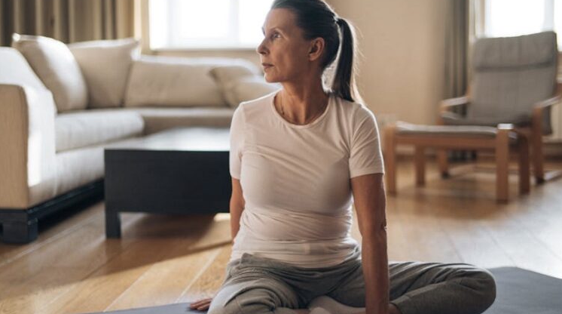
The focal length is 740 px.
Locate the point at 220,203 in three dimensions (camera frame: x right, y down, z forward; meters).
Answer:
(-0.23, 0.18, 2.81)

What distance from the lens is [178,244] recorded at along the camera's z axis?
109 inches

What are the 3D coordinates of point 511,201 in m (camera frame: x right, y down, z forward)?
(1.17, 0.23, 3.81)

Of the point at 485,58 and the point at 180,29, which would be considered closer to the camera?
the point at 485,58

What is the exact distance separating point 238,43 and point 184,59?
0.93m

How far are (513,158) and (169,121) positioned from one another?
8.97 ft

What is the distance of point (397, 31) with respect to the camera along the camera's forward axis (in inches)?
236

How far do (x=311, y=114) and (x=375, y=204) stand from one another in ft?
0.83

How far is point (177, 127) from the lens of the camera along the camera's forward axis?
4.52 metres

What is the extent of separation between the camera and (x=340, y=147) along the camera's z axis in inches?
61.1

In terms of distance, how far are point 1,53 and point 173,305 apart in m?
2.64

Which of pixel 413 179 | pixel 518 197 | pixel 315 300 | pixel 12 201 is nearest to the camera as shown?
pixel 315 300

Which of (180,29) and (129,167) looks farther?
(180,29)

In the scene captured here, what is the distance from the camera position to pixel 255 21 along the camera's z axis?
6.23m

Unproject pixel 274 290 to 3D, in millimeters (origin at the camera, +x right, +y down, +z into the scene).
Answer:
(-13, 271, 1503)

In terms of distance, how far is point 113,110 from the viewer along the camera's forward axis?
4.61 m

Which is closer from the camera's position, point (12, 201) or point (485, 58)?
point (12, 201)

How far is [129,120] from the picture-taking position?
4.28 metres

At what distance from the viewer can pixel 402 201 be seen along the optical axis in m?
3.82

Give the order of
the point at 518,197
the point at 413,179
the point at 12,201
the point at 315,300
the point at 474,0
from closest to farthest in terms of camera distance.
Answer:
the point at 315,300 → the point at 12,201 → the point at 518,197 → the point at 413,179 → the point at 474,0

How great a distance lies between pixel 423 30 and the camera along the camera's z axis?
5.96 meters

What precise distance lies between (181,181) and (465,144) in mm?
1831

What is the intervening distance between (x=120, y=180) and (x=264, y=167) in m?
1.38
